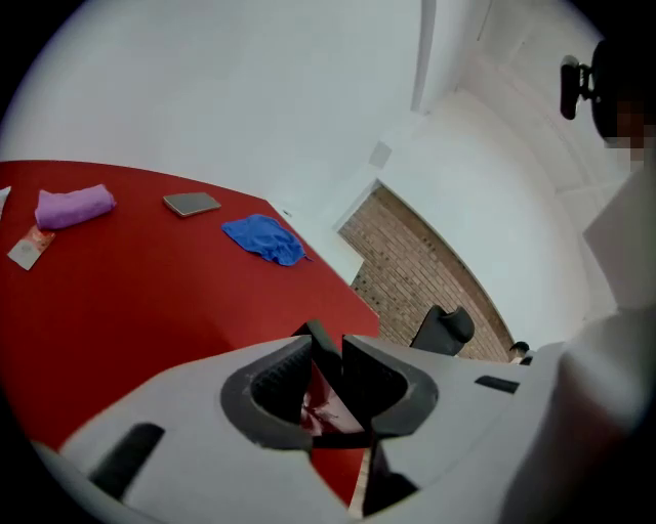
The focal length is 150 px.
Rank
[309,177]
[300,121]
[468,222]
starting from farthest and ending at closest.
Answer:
1. [468,222]
2. [309,177]
3. [300,121]

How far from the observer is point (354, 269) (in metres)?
0.937

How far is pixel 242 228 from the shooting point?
1.314ft

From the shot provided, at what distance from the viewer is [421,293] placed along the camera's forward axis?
1.539 metres

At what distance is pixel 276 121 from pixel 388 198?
136.5 cm

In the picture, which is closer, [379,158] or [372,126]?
[372,126]

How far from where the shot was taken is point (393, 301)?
164.3 cm

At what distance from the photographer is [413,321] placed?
5.233ft

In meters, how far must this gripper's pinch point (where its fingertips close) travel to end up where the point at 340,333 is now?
0.306

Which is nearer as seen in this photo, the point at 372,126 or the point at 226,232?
the point at 226,232

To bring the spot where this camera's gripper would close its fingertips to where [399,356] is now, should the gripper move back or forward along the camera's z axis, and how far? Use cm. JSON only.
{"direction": "back", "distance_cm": 3.4}

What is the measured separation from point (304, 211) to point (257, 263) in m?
0.912

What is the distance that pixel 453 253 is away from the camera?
54.67 inches

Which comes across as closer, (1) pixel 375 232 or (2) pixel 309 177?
(2) pixel 309 177

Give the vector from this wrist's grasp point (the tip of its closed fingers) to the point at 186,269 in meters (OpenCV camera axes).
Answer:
(-0.247, -0.040, 0.096)

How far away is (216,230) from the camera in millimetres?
329

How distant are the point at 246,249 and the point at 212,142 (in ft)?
1.282

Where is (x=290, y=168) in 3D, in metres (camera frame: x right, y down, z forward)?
(-0.198, -0.487, 0.723)

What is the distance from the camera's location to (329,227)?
1444 mm

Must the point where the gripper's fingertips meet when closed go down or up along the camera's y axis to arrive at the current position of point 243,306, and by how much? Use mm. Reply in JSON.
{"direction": "down", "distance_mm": 25}

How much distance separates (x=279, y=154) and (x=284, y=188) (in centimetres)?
22.8

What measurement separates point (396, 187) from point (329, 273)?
3.985 feet

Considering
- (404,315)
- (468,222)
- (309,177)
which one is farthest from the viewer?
(404,315)

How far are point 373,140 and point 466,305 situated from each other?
1961 millimetres

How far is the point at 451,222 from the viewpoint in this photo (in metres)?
1.217

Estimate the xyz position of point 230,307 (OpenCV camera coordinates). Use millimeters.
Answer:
(-163, 76, 226)

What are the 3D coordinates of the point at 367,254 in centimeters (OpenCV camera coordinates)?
(42.5, -8.2, 166.7)
